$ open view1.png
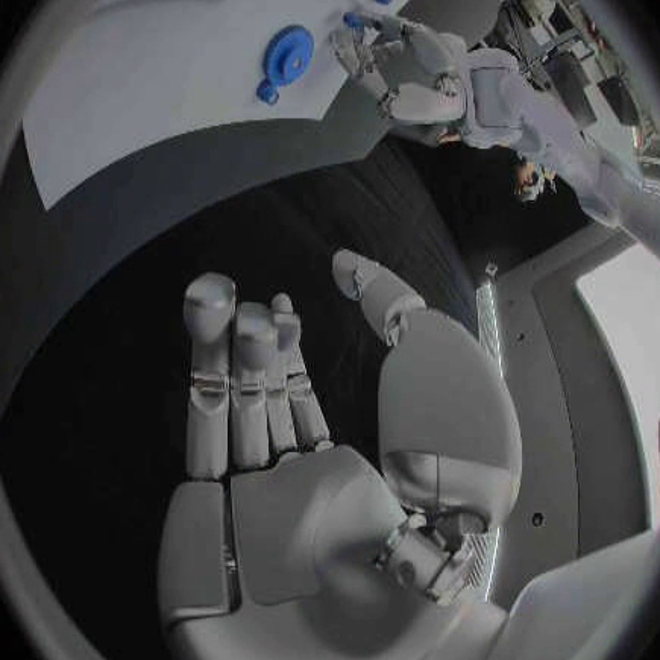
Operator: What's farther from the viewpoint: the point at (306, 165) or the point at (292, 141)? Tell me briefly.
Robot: The point at (306, 165), by depth.
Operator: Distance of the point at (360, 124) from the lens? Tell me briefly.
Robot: It's about 16.7 in away.
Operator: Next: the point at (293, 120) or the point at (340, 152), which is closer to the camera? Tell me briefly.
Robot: The point at (293, 120) is closer.
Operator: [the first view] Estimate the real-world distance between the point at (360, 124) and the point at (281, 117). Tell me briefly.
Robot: I'd say 12.3 in.
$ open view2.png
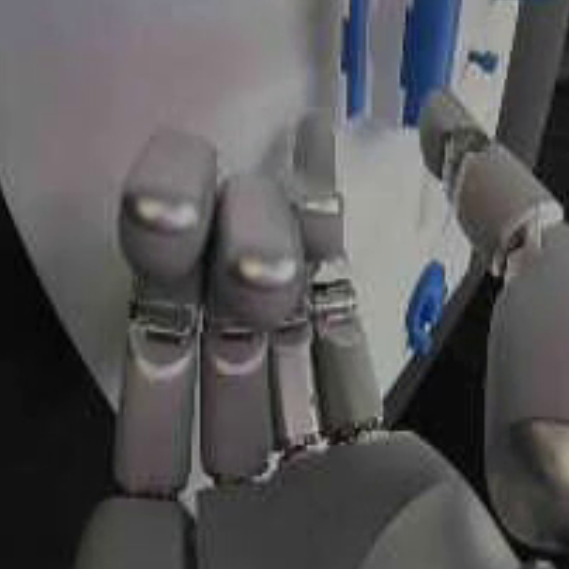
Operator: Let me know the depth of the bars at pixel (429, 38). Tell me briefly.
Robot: That's 5.3 in.
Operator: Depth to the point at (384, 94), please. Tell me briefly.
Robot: Estimated at 6.3 in.
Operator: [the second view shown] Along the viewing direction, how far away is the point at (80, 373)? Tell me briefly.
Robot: Roughly 4.9 in from the viewpoint.
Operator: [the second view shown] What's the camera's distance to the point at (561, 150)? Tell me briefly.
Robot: Roughly 60.7 in.
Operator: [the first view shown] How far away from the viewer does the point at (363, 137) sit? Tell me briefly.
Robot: It's about 20.6 in away.
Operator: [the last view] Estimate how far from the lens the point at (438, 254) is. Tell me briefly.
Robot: The point at (438, 254) sits about 13.2 in away.
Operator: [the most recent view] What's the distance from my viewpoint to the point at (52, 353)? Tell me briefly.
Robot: 4.5 in from the camera.
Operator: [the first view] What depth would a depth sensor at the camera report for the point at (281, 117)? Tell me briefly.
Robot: Around 8.9 in.
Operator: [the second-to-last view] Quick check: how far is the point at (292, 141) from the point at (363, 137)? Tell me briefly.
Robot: I'd say 13.4 in.
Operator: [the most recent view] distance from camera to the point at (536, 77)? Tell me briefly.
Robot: Close to 16.5 in.
